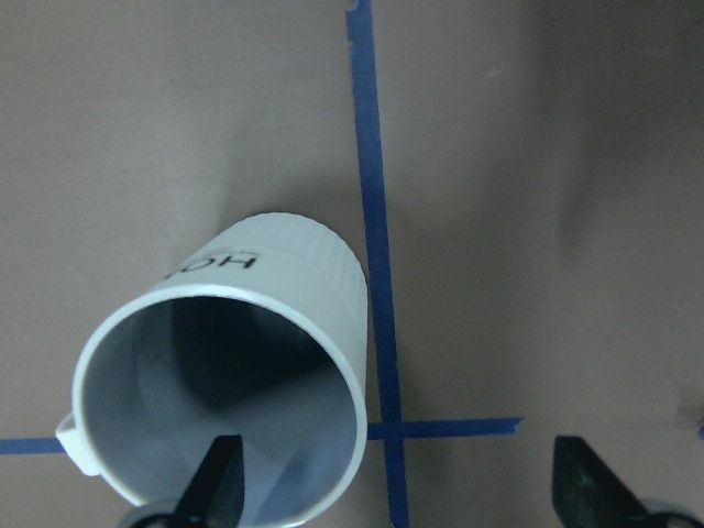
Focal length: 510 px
Input: How far away does pixel (229,87) sit from the point where this was shot?
Output: 20.6 centimetres
Input: How far does the camera sit from pixel (672,383)?
Output: 23.9 centimetres
Input: What distance separates pixel (435,130) from the camera?
Output: 20.7 centimetres
